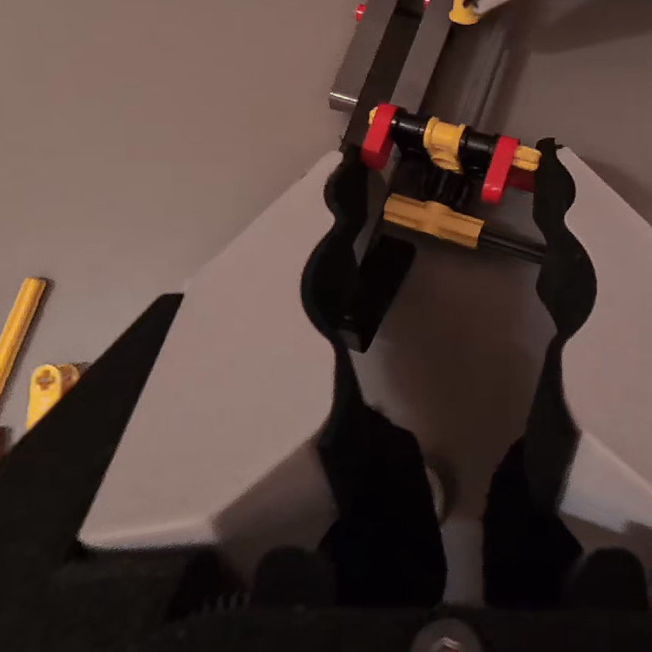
Q1. Can you measure point (x=257, y=211) to point (x=69, y=12)? I need it in cm. Use a full sentence.
A1. The straight-line distance between point (x=257, y=211) and point (x=69, y=12) is 8.1 cm.

Q2. Which is further off, point (x=420, y=518) or point (x=69, y=12)? Use a full sentence.
A2. Of point (x=420, y=518) and point (x=69, y=12), the one sitting further away is point (x=69, y=12).

Q3. Between point (x=435, y=126) and point (x=592, y=505), how far is it? I need it in cm. Use a full sentence.
A3. Between point (x=592, y=505) and point (x=435, y=126), the distance is 8.8 cm.

Q4. Can you tell how far point (x=257, y=211) is from the camera? I need it in cm. Use a full sentence.
A4. The range from the camera to point (x=257, y=211) is 17.0 cm.

Q5. Figure out the depth difference between point (x=348, y=216) and the closer point (x=78, y=570)
I need it in cm. Use a full sentence.
A5. Seen from the camera, point (x=348, y=216) lies further off than point (x=78, y=570) by about 4.7 cm.

Q6. Distance between point (x=420, y=518) and point (x=348, y=216) please
I need it in cm. Use a full sentence.
A6. The segment joining point (x=420, y=518) and point (x=348, y=216) has a length of 7.9 cm.

Q7. Does point (x=435, y=126) appear closer to the camera than point (x=592, y=505) in this picture? Return a boolean.
A7. False

